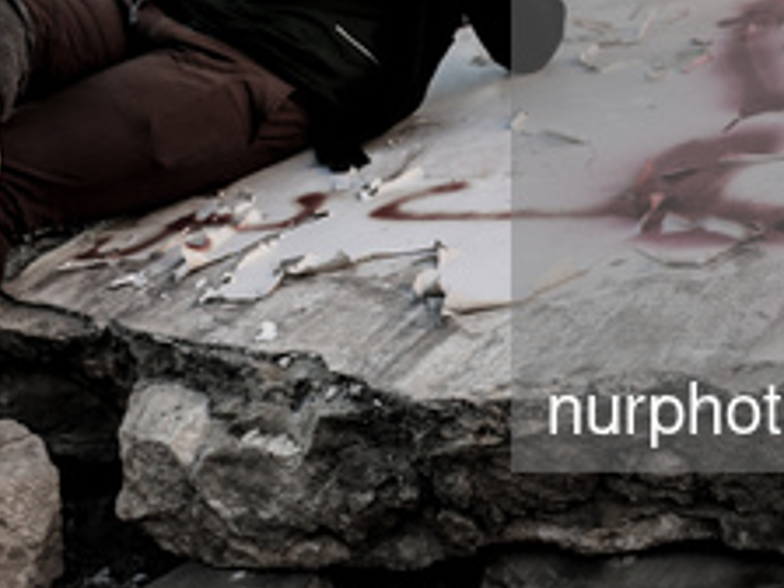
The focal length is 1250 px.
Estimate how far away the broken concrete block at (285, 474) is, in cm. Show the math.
Edges: (118, 429), (417, 504)
Real size ≈ 40.0 cm
Size in the image = sqrt((417 - 118)^2 + (504 - 429)^2) = 308 px
Distance = focal length * real size / size in the image = 1250 * 40.0 / 308 = 162.3 cm
